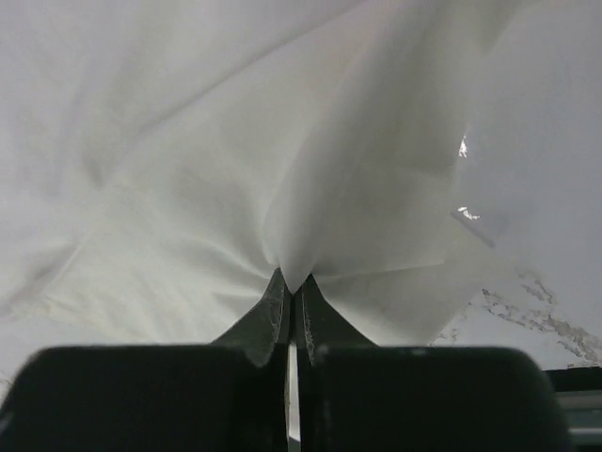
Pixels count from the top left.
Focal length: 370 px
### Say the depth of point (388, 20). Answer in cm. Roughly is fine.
10cm

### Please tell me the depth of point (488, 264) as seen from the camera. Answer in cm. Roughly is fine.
13cm

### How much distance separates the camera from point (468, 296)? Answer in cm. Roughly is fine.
14cm

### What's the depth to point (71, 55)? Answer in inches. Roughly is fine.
5in

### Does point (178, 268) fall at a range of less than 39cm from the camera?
Yep

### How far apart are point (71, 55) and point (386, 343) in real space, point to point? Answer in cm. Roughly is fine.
16cm

